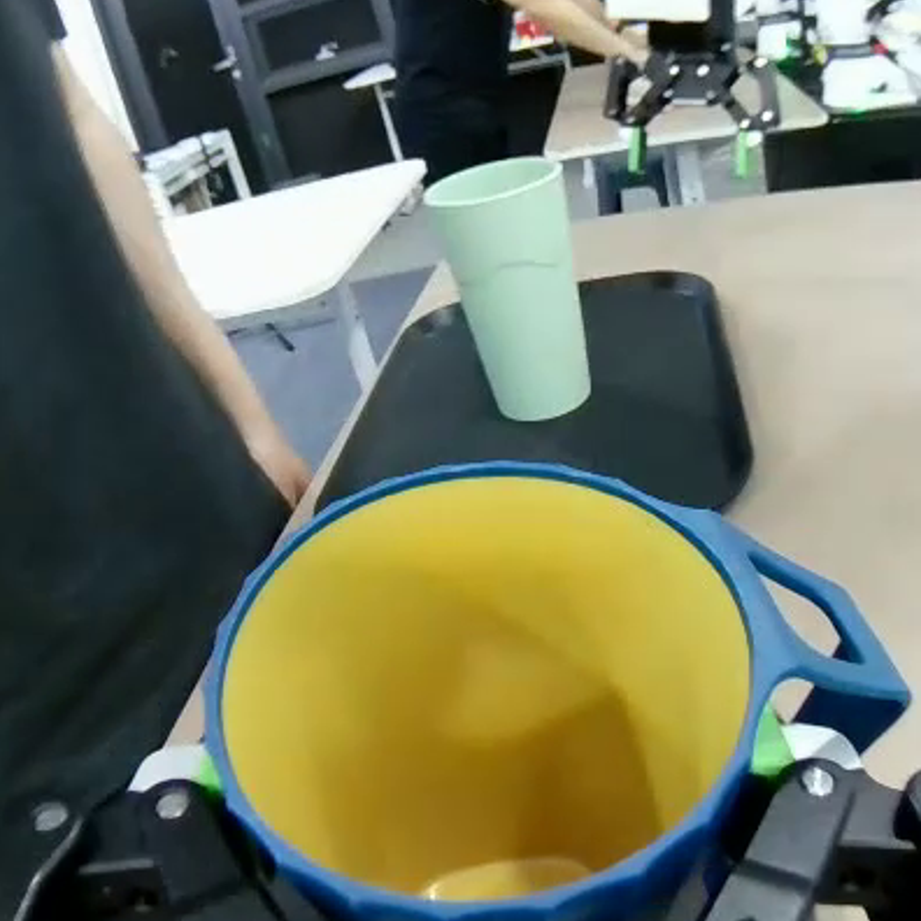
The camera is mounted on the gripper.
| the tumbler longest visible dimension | 17.6cm |
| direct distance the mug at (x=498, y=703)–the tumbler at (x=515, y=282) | 38.0cm |
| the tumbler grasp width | 7.2cm |
